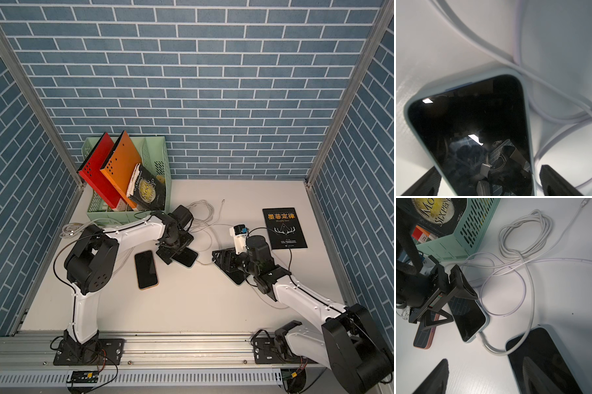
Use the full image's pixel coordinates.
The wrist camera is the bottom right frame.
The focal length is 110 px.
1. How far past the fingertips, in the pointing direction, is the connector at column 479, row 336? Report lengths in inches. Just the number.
4.2
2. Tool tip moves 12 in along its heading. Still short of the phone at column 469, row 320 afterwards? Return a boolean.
false
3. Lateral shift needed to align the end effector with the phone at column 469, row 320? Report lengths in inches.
1.3 to the left
